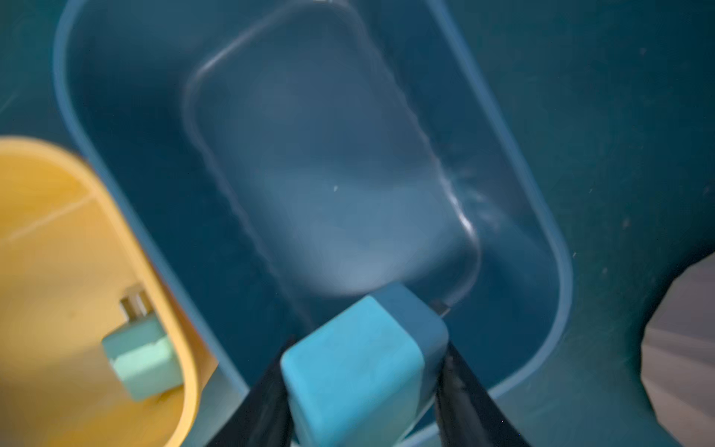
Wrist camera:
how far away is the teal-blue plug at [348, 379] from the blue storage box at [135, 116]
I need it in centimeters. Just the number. 16.6
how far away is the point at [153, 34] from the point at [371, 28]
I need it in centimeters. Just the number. 12.3
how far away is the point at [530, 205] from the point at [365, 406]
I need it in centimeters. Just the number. 10.7
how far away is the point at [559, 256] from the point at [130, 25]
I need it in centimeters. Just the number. 23.3
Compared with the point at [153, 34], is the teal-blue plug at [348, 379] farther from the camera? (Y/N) N.
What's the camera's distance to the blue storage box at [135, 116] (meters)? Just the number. 0.137
